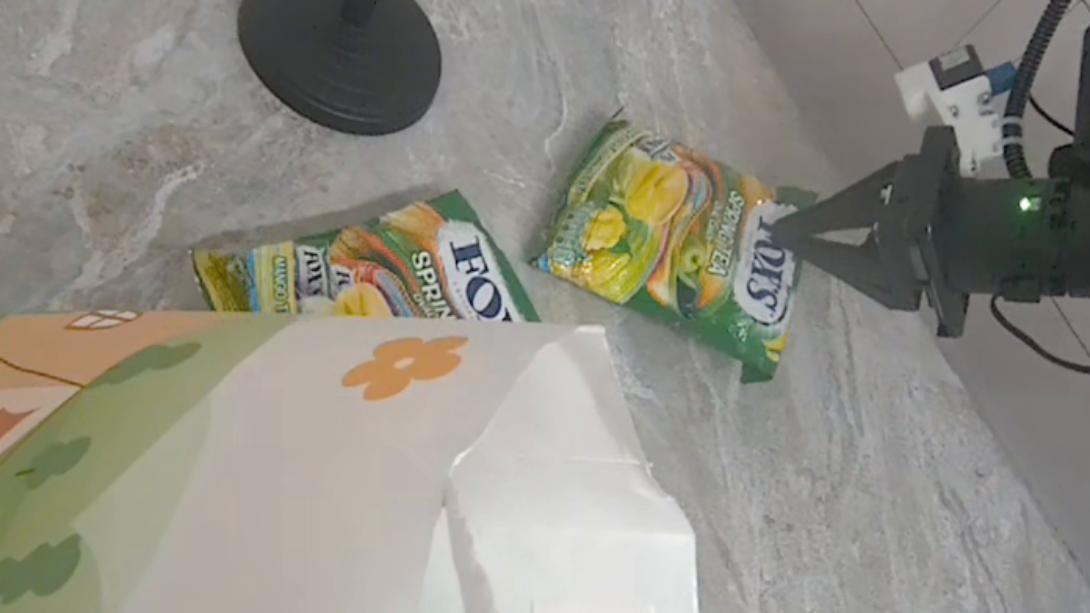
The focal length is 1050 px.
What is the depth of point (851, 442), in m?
0.611
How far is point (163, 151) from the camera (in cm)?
49.3
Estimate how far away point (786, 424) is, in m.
0.595
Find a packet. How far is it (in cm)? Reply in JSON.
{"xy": [661, 242], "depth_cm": 58.3}
